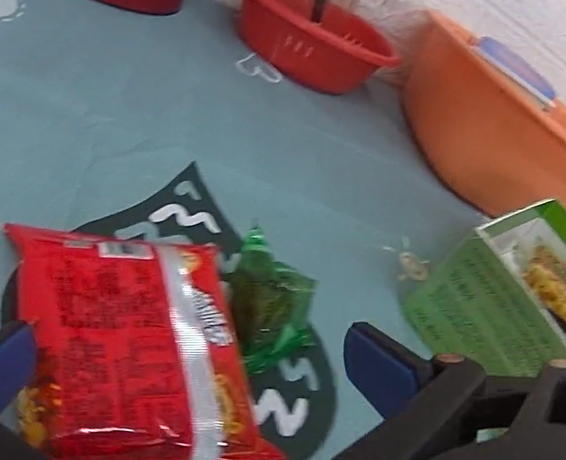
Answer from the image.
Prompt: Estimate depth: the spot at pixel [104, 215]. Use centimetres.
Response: 22.9 cm.

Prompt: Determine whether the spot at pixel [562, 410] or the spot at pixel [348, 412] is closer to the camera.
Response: The spot at pixel [562, 410].

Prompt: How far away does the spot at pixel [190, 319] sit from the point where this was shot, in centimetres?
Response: 17.7 cm.

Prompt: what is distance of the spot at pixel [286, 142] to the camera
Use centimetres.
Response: 37.1 cm.

